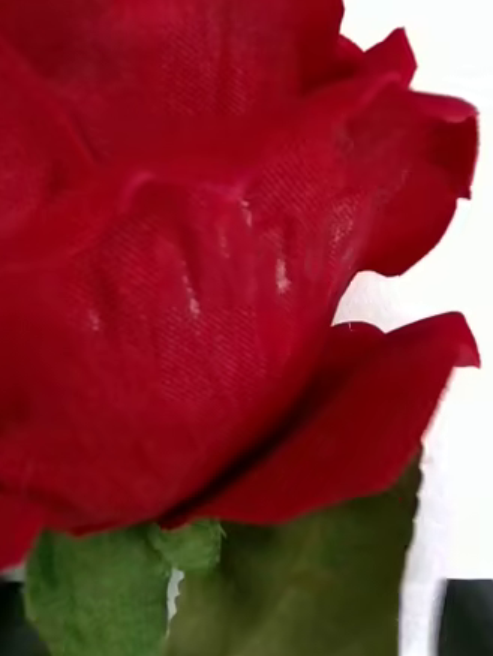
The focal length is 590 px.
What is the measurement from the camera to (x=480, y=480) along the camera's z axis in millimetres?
113

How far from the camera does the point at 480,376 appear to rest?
0.11m

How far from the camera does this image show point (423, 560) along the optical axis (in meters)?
0.11

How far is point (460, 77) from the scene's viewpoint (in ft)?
0.34

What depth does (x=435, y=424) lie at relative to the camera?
11.1 centimetres

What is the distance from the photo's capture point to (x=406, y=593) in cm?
11.4
